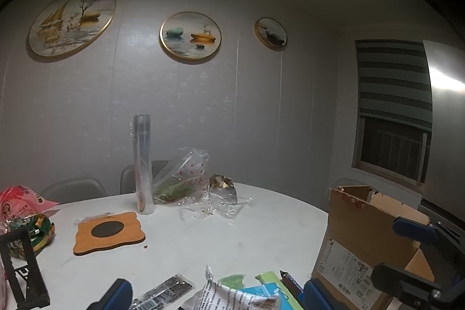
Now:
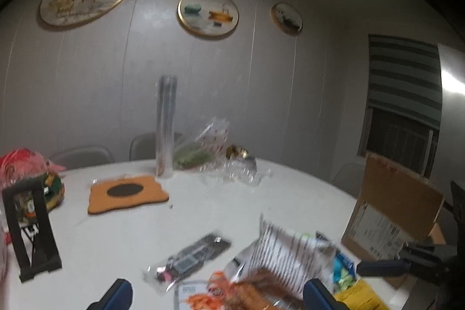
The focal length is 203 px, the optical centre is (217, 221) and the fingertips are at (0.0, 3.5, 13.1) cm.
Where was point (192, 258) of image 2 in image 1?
[153, 301]
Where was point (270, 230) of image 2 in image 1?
[210, 283]
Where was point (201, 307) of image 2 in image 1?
out of view
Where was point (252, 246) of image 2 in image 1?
[196, 296]
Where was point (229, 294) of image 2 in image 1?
out of view
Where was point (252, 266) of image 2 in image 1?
out of view
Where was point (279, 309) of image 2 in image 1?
out of view
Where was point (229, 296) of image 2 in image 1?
out of view
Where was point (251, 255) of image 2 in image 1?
[194, 305]
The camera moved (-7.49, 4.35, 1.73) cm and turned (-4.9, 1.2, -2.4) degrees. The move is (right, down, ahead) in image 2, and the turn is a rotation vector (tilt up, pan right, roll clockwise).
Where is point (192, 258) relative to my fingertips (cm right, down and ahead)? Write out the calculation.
Same point in image 1: (153, 301)
Lens distortion: too large to triangulate
Depth ≈ 28.0 cm
Right of the camera ≈ -3.6 cm
Down from the camera ≈ 5.2 cm
Offset = (right, down, depth) - fingertips = (-3.6, 5.2, 28.0) - (0.0, 3.5, 13.1) = (-3.6, 1.7, 14.9) cm
Between the fingers? no
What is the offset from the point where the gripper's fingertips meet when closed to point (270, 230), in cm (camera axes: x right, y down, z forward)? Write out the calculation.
Same point in image 1: (210, 283)
Lens distortion: small
Corrected for the turn = (210, 283) rotated by (4.9, -1.2, 2.4) degrees = (204, 264)
Parallax in x = 204 - 270 = -66 px
Pixels from centre = 204 - 217 = -13 px
Depth = (focal length × move right - pixels from centre × move ahead) / parallax = (203 × (-7.49) - (-13) × 1.73) / (-66) = (-1520.47 - (-22.49)) / (-66) = -1497.98 / (-66) = 22.7 cm
Right of the camera = (x - centre x) × depth / focal length = (270 - 217) × 22.7 / 203 = 5.9 cm
Down from the camera = (y - centre y) × depth / focal length = (230 - 221) × 22.7 / 203 = 1.0 cm
Offset = (right, down, depth) - fingertips = (5.9, 1.0, 22.7) - (0.0, 3.5, 13.1) = (5.9, -2.5, 9.6) cm
Between the fingers? no
